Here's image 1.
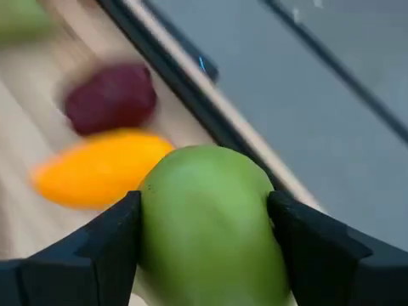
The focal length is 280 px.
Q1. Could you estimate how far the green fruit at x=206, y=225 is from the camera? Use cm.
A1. 8.6 centimetres.

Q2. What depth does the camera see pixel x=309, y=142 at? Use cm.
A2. 123.5 centimetres.

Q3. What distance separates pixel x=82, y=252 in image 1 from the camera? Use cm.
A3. 5.9 centimetres.

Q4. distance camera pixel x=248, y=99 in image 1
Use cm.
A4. 124.9 centimetres.

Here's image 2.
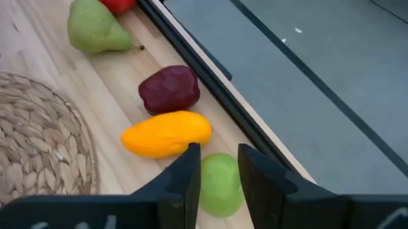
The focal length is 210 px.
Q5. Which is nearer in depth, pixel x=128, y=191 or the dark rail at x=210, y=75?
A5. Pixel x=128, y=191.

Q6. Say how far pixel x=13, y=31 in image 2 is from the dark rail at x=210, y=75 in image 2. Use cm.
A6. 34.0 centimetres.

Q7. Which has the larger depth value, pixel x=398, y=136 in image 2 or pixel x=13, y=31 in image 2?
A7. Pixel x=398, y=136 in image 2.

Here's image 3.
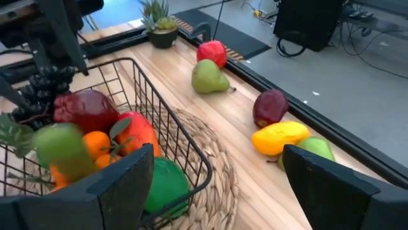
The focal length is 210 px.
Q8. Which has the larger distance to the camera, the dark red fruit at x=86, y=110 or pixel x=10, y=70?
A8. Pixel x=10, y=70.

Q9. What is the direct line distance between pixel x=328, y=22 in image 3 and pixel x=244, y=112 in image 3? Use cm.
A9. 211.2 centimetres.

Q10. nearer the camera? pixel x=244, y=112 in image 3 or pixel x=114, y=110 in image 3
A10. Pixel x=114, y=110 in image 3.

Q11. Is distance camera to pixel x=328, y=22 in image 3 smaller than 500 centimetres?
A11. Yes.

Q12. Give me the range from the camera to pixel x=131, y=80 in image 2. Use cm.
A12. 33.6 centimetres.

